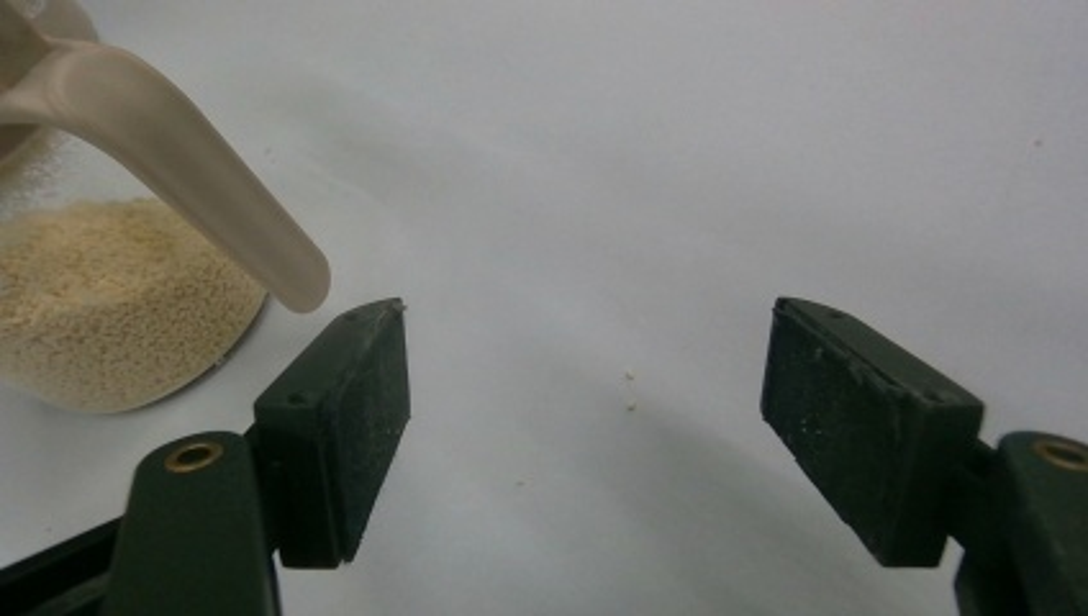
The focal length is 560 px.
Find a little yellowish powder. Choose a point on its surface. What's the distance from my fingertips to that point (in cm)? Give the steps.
Where the fingertips would meet: pixel (587, 340), depth ≈ 11.2 cm
Little yellowish powder: pixel (129, 304), depth ≈ 14.4 cm
Forward = object depth - fingertip depth = 14.4 - 11.2 = 3.2 cm
Right of the fingertips ≈ -11.7 cm
Down from the fingertips ≈ -0.7 cm
Total distance = √(forward² + right² + down²) = √(3.2² + (-11.7)² + (-0.7)²) = 12.1 cm
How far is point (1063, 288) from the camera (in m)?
0.140
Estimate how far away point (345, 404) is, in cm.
7.0
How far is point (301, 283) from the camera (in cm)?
13.0
